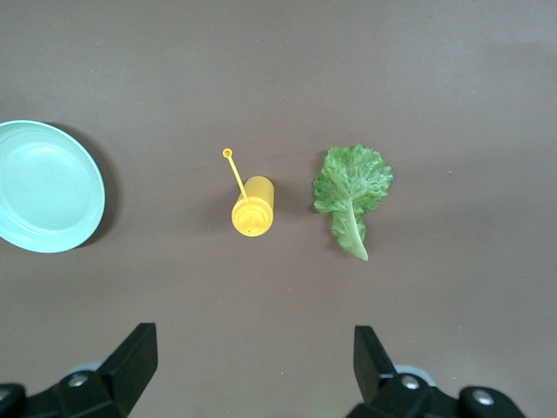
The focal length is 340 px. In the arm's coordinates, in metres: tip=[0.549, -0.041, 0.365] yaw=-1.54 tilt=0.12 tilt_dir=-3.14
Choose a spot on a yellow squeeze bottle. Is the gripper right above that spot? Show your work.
Yellow squeeze bottle: pixel (252, 211)
Where the gripper would land: (269, 217)
Gap right in the picture ≈ -0.019 m
Gap up in the picture ≈ 0.008 m
Picture right, in the arm's axes = (cos(yaw), sin(yaw)) = (cos(-1.54), sin(-1.54)) = (0.031, -1.000)
Picture up, in the arm's axes = (-sin(yaw), cos(yaw)) = (1.000, 0.031)
Move = gap right * picture right + gap up * picture up = -0.019 * (0.031, -1.000) + 0.008 * (1.000, 0.031) = (0.007, 0.019) m
Target = tip + move = (0.549, -0.041) + (0.007, 0.019) = (0.556, -0.022) m
Distance to move = sqrt(0.007^2 + 0.019^2) = 0.02025 m
Lined up (within 0.02 m)? 0.02025 >= 0.02, so no
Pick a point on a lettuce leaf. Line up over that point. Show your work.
Lettuce leaf: pixel (352, 182)
Where the gripper would land: (269, 217)
Gap right in the picture ≈ 0.120 m
Gap up in the picture ≈ 0.017 m
Picture right, in the arm's axes = (cos(yaw), sin(yaw)) = (cos(-1.54), sin(-1.54)) = (0.031, -1.000)
Picture up, in the arm's axes = (-sin(yaw), cos(yaw)) = (1.000, 0.031)
Move = gap right * picture right + gap up * picture up = 0.120 * (0.031, -1.000) + 0.017 * (1.000, 0.031) = (0.021, -0.119) m
Target = tip + move = (0.549, -0.041) + (0.021, -0.119) = (0.570, -0.160) m
Distance to move = sqrt(0.021^2 + (-0.119)^2) = 0.121 m
Lined up to begin with (within 0.02 m)? 0.121 >= 0.02, so no
